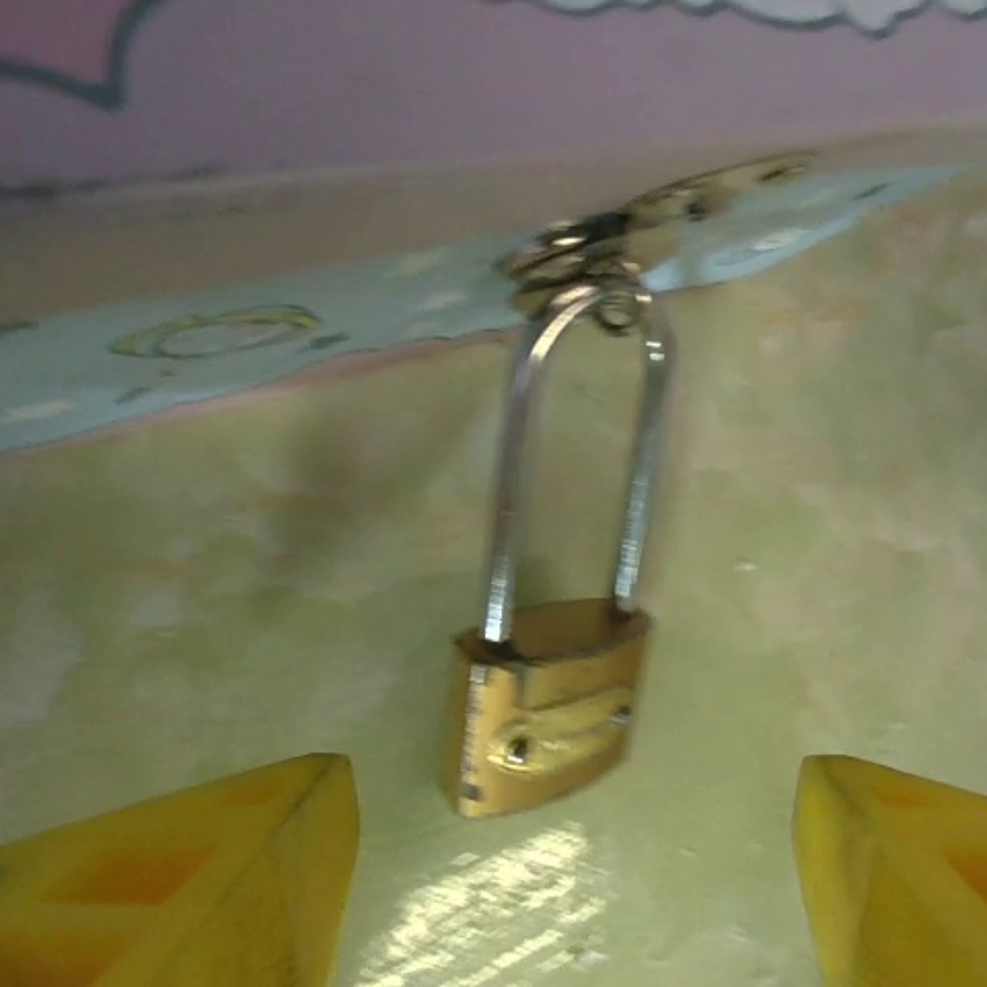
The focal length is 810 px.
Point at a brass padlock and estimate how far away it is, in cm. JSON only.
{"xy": [550, 673], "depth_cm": 10.7}
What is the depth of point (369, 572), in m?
0.118
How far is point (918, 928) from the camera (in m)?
0.063
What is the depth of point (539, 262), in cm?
8.6
